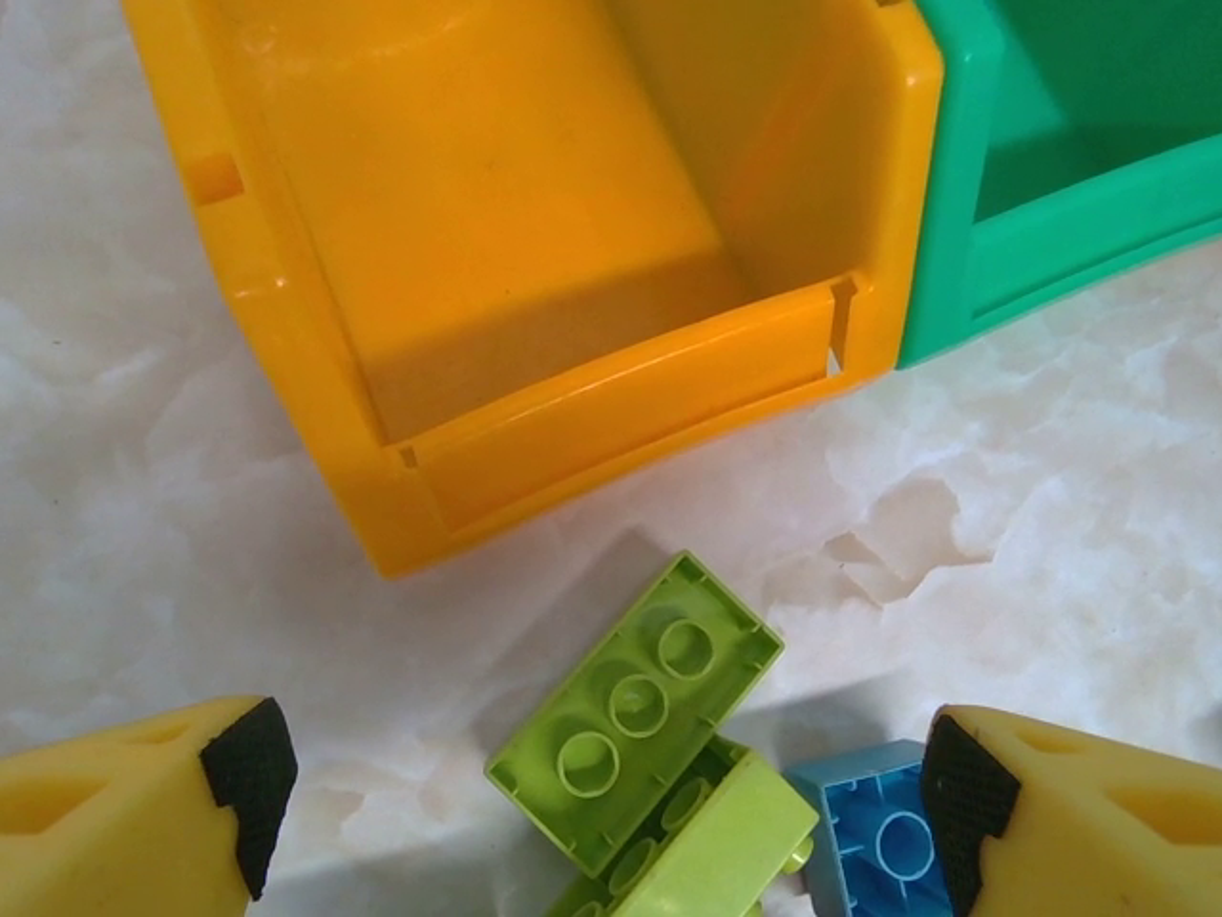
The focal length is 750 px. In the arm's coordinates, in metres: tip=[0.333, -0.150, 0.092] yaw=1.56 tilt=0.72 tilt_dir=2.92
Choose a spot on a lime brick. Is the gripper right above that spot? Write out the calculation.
Lime brick: pixel (642, 707)
Spot straight below the gripper: (542, 704)
Offset right in the picture ~ 0.021 m
Offset up in the picture ~ -0.001 m
Picture right, in the arm's axes = (cos(yaw), sin(yaw)) = (cos(1.56), sin(1.56)) = (0.011, 1.000)
Picture up, in the arm's axes = (-sin(yaw), cos(yaw)) = (-1.000, 0.011)
Move = offset right * picture right + offset up * picture up = 0.021 * (0.011, 1.000) + (-0.001) * (-1.000, 0.011) = (0.001, 0.021) m
New position = tip + move = (0.333, -0.150) + (0.001, 0.021) = (0.334, -0.129) m
Distance to move = sqrt(0.001**2 + 0.021**2) = 0.021 m
Lined up (within 0.02 m)? 0.021 >= 0.02, so no
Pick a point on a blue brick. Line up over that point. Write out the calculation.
Blue brick: pixel (869, 843)
Spot straight below the gripper: (542, 704)
Offset right in the picture ~ 0.067 m
Offset up in the picture ~ -0.027 m
Picture right, in the arm's axes = (cos(yaw), sin(yaw)) = (cos(1.56), sin(1.56)) = (0.011, 1.000)
Picture up, in the arm's axes = (-sin(yaw), cos(yaw)) = (-1.000, 0.011)
Move = offset right * picture right + offset up * picture up = 0.067 * (0.011, 1.000) + (-0.027) * (-1.000, 0.011) = (0.028, 0.067) m
New position = tip + move = (0.333, -0.150) + (0.028, 0.067) = (0.361, -0.083) m
Distance to move = sqrt(0.028**2 + 0.067**2) = 0.073 m
Lined up before moving (within 0.02 m)? 0.073 >= 0.02, so no
